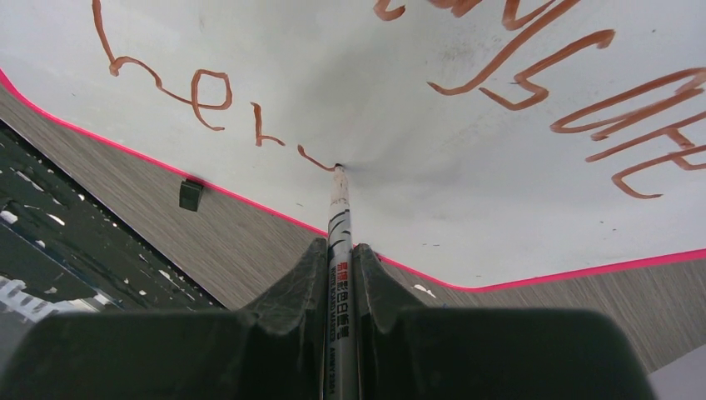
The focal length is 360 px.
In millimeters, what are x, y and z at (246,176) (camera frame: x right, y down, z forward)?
(-65, -18, 230)

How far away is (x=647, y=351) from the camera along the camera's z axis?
40.8 cm

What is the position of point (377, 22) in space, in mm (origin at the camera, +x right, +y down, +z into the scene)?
(9, -54, 106)

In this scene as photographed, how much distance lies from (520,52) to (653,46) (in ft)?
0.098

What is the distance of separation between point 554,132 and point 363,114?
0.069 meters

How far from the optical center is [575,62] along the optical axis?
9.8 centimetres

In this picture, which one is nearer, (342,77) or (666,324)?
(342,77)

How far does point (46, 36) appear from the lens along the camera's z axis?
0.523ft

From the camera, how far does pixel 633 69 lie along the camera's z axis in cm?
9.5

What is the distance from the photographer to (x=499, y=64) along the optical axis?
0.106 meters

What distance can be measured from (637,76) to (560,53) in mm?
21

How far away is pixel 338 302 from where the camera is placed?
115mm

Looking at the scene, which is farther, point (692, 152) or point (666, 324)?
point (666, 324)

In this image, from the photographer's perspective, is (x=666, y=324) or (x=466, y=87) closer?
(x=466, y=87)

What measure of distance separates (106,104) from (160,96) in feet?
0.157

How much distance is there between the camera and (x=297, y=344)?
0.056m

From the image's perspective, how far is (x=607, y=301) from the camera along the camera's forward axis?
1.221 ft

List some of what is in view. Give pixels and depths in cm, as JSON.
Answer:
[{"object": "marker", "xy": [340, 208], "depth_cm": 15.5}]
